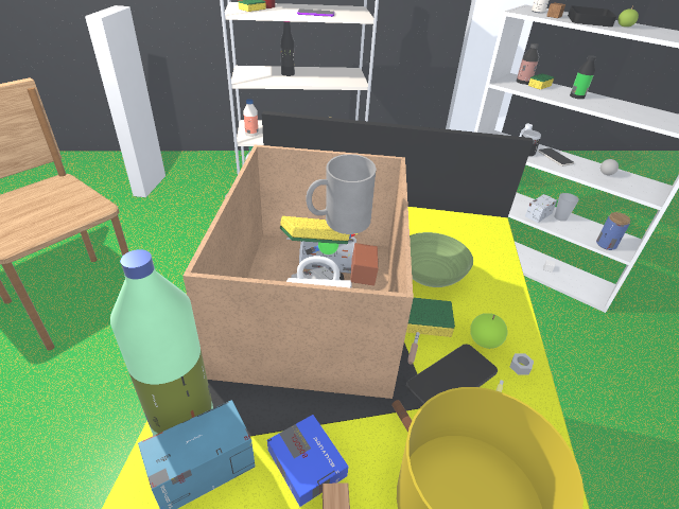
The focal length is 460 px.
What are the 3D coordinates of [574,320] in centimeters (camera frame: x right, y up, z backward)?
(104.6, -29.5, -202.8)

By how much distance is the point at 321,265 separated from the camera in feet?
2.990

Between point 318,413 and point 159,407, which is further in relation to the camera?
point 318,413

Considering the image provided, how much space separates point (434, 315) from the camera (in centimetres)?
82.6

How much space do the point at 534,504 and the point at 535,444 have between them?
7.9 cm

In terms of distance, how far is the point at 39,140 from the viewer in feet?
5.835

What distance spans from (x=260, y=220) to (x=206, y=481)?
21.72 inches

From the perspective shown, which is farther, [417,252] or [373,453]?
[417,252]

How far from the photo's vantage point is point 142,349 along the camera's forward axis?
0.500 m

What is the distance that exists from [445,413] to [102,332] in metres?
1.644

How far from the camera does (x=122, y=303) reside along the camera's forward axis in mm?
489

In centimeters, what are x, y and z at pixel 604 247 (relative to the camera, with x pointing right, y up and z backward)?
(114.1, 3.0, -196.5)

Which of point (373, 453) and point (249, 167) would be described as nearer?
point (373, 453)

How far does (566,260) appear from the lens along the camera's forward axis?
2.372 metres

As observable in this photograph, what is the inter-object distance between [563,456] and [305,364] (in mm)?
359

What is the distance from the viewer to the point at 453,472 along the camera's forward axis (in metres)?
0.629

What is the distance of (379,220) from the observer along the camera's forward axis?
98.3cm
